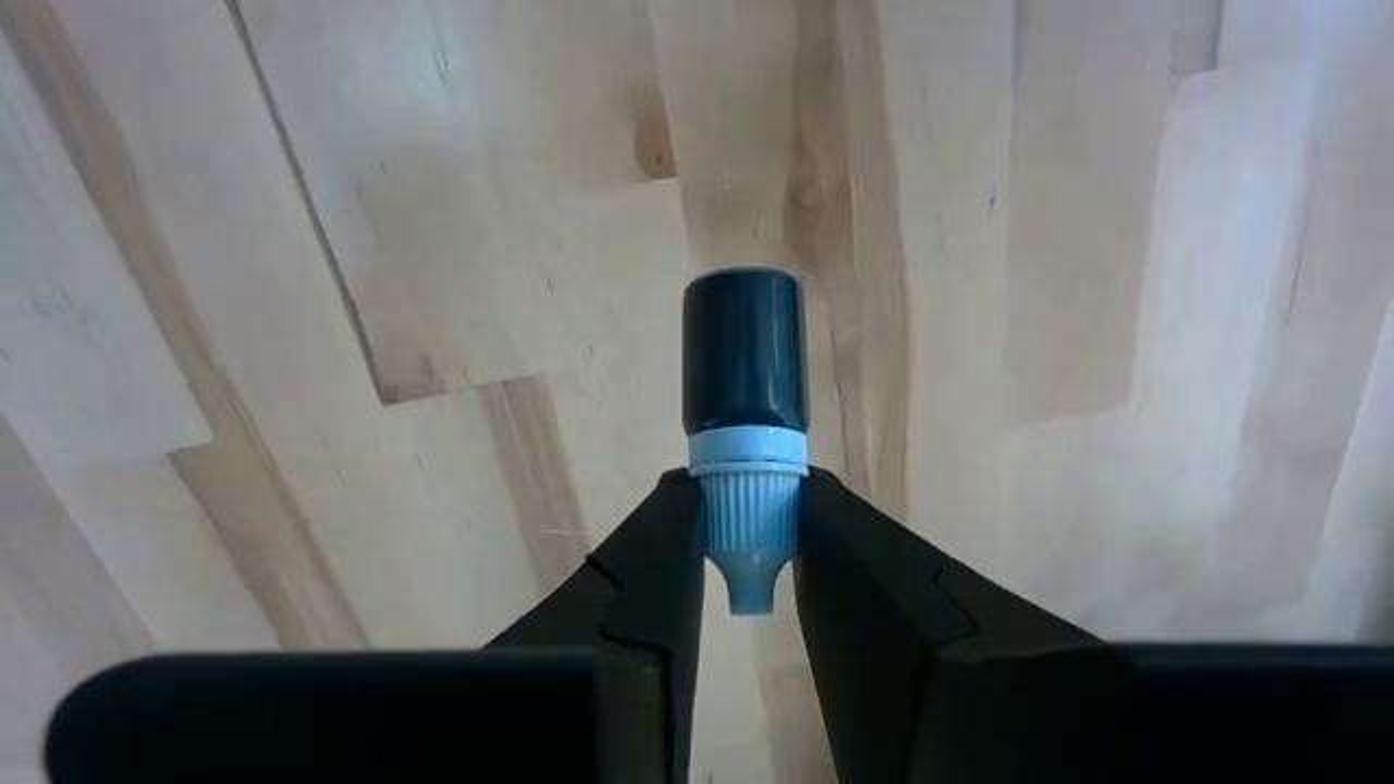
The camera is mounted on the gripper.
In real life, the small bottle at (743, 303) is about 49 mm long.
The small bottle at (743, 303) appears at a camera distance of 102 mm.
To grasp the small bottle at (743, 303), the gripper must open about 16 mm.
